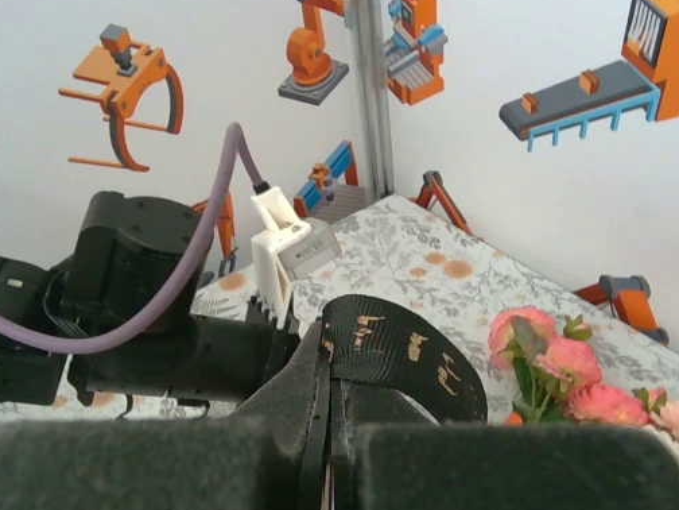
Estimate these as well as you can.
Input: I'd like the distance from the camera to point <345, 47>. I need it in millimetres.
Output: 825 mm
Input: i need the depth for point <11, 335>
I need it in millimetres.
Output: 266 mm
Input: depth from camera for point <625, 84>
I need it in millimetres.
Output: 531 mm
Input: which is nearer, point <406, 82> or point <509, 421>
Output: point <509, 421>
Input: Depth estimate for point <491, 91>, please. I need it in millimetres.
Output: 683 mm
Input: how far away is point <518, 320> from the camera in this shot
I need it in millimetres.
Output: 569 mm
